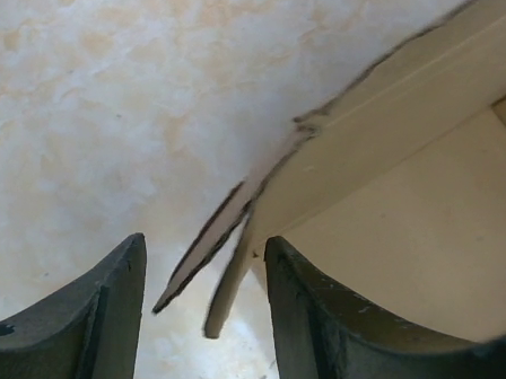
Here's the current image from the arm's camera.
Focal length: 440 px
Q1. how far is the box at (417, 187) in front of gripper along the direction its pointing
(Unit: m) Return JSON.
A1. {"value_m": 0.163}

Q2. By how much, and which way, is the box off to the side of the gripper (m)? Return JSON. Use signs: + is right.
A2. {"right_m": 0.176}

